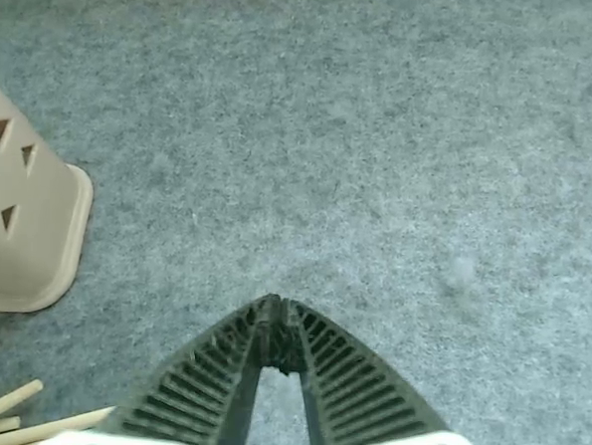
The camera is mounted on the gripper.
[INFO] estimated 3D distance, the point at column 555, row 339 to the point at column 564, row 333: 5 mm
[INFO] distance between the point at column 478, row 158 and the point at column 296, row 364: 159 mm
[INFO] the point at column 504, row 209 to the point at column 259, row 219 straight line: 116 mm
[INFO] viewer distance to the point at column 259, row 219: 211 mm
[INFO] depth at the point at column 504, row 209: 209 mm
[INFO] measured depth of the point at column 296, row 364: 108 mm
